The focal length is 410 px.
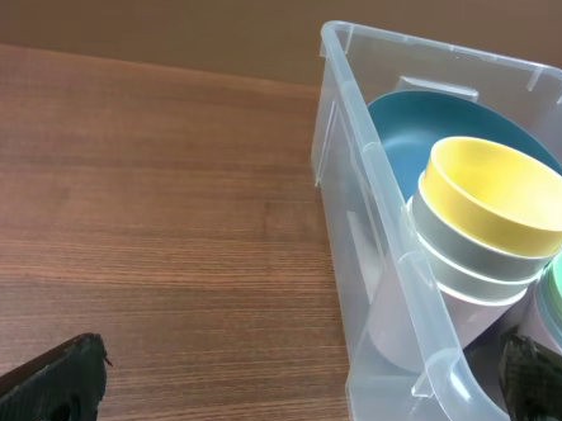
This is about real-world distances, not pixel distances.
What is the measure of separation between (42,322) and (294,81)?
18.11 inches

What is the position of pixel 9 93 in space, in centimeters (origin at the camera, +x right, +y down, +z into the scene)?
(-28.7, -12.4, 45.0)

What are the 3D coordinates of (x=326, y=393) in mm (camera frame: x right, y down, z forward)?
(28, 111, 248)

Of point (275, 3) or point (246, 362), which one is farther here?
point (275, 3)

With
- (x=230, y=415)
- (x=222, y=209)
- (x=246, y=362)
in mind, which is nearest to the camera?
(x=230, y=415)

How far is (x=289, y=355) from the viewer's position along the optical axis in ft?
0.866

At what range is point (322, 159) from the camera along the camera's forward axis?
0.397 meters

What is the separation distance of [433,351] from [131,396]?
173 mm

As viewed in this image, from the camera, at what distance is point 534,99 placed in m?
0.429

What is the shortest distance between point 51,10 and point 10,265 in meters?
0.376

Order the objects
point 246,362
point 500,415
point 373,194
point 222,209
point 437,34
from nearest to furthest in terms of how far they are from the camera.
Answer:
point 500,415
point 373,194
point 246,362
point 222,209
point 437,34

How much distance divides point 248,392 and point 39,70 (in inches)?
18.07

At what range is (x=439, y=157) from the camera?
0.208m

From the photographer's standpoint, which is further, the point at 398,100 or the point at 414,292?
the point at 398,100

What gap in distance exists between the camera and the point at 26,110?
16.92 inches

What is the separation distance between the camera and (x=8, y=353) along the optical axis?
0.238 m

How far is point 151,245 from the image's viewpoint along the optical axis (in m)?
0.318

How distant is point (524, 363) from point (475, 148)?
16.1 centimetres

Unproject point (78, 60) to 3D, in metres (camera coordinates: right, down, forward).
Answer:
(-0.256, -0.191, 0.534)

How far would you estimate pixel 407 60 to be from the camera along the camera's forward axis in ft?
1.334

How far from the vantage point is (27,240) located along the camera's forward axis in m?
0.303

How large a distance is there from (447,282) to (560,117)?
0.323m

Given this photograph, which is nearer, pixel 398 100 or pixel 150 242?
pixel 150 242
